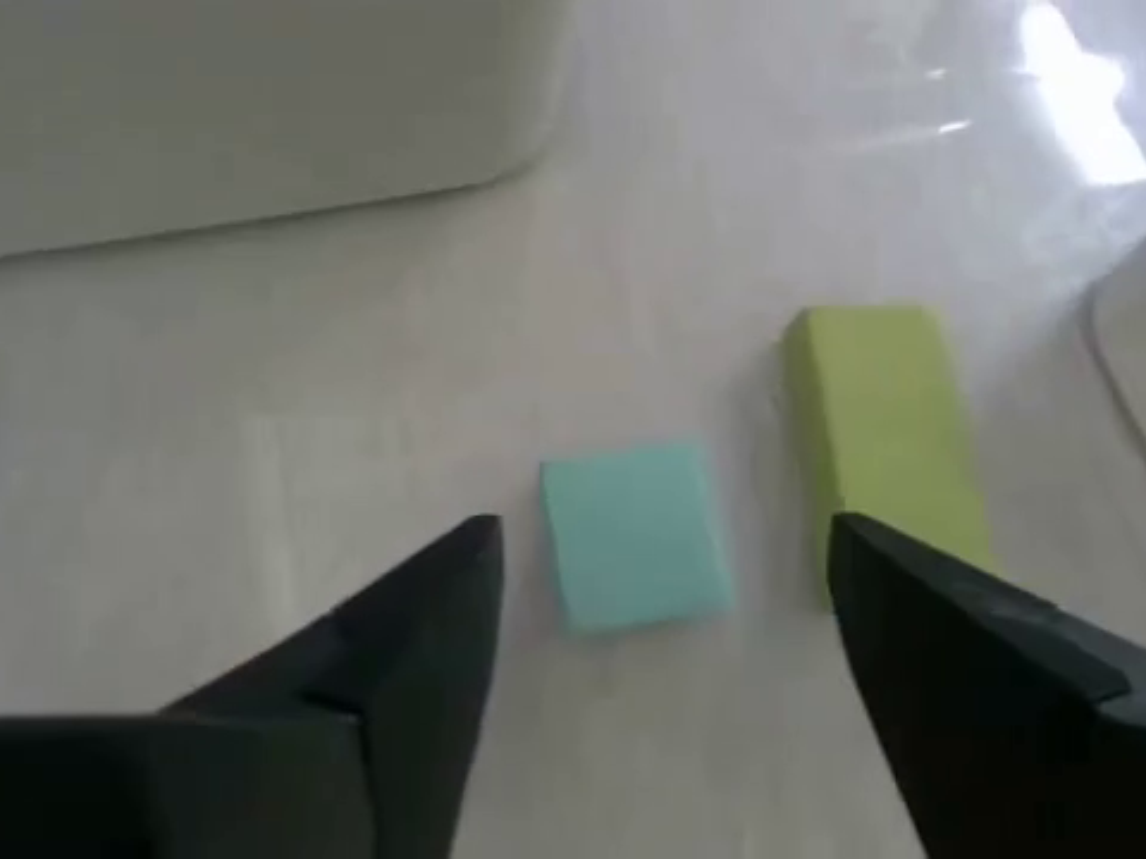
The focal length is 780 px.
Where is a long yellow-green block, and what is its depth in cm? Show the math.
Pixel: (889, 435)
Opposite edges: (800, 456), (964, 427)
Size in the image = √((964 − 800)² + (456 − 427)²) = 167 px
Actual size ≈ 3.3 cm
Distance from the camera = focal length × actual size / size in the image = 780 × 3.3 / 167 = 15.4 cm
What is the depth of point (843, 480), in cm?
14.8
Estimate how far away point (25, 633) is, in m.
0.135
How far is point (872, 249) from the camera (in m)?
0.189
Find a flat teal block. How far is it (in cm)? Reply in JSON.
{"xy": [633, 535], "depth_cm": 14.8}
